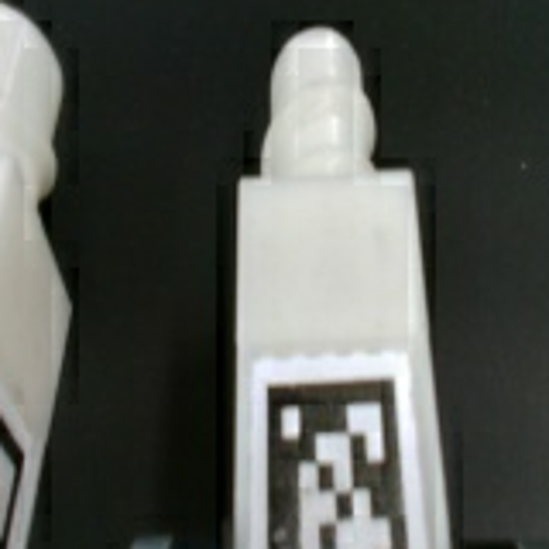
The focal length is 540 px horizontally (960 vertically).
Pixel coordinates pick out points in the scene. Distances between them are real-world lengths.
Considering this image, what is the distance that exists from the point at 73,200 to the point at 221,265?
0.119 feet

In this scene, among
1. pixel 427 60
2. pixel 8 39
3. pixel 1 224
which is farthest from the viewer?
pixel 427 60

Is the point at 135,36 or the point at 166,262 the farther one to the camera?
the point at 135,36

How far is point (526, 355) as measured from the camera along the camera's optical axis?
11.7 centimetres

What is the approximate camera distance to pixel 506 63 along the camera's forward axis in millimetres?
143

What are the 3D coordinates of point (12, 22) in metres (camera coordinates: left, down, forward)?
(0.053, -0.029, 0.115)

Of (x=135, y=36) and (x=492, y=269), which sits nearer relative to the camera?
(x=492, y=269)

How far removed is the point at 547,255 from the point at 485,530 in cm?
4.3

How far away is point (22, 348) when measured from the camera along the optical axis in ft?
0.33

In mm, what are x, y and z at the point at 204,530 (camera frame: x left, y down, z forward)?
(14, 28, 106)

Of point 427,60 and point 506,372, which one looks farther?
point 427,60

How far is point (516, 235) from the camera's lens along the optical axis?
126 mm

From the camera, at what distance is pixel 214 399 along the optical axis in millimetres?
114

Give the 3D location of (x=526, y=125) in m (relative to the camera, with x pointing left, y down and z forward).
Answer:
(-0.065, -0.022, 0.136)

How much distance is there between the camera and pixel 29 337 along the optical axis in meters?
0.10

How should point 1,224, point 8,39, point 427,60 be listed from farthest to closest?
point 427,60 → point 8,39 → point 1,224

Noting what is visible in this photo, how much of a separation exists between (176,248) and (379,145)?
0.169 feet

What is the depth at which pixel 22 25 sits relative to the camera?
0.379 feet

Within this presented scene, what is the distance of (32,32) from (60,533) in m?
0.06

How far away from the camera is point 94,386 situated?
0.379 ft

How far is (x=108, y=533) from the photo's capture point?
0.348 ft

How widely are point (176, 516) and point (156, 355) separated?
21 millimetres
